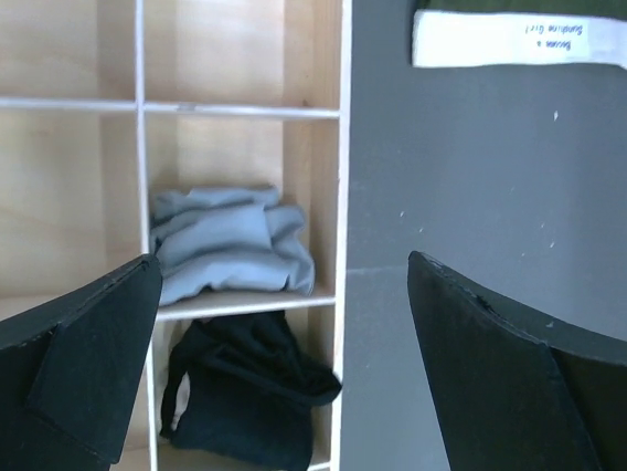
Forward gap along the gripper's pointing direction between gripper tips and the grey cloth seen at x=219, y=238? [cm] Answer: 6.6 cm.
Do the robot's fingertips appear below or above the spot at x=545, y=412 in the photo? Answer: Above.
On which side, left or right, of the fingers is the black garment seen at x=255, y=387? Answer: Left.
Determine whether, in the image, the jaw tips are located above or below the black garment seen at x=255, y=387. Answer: Above.
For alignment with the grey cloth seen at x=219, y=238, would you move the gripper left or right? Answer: Left.
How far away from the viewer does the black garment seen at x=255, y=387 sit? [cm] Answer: 25.4 cm.
